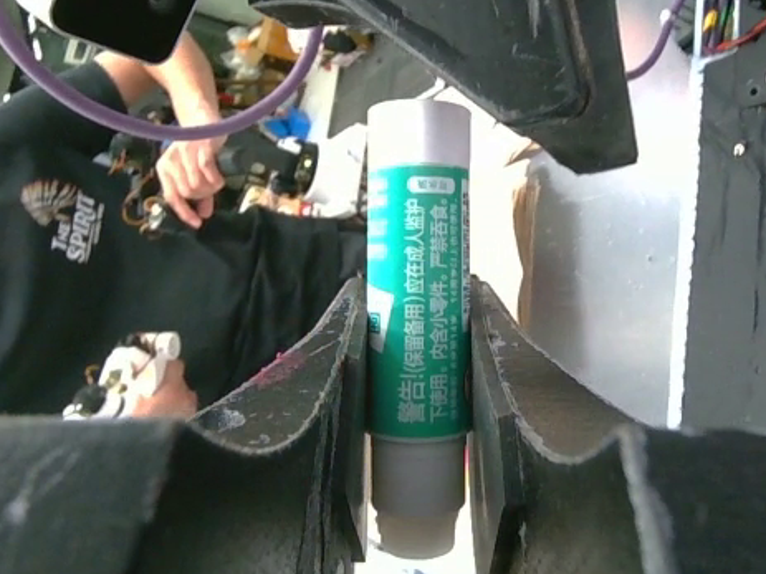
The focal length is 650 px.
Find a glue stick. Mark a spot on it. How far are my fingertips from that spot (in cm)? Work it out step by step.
Where the fingertips would meet: pixel (427, 292), depth ≈ 14.9 cm
Glue stick: pixel (419, 136), depth ≈ 11.8 cm
Forward = object depth − fingertip depth = 11.8 − 14.9 = -3.1 cm
Right of the fingertips ≈ -0.1 cm
Down from the fingertips ≈ -3.2 cm
Total distance = √(forward² + right² + down²) = √((-3.1)² + (-0.1)² + (-3.2)²) = 4.5 cm
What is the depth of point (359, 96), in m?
3.755
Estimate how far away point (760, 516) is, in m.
0.031
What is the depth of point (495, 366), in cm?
10.1
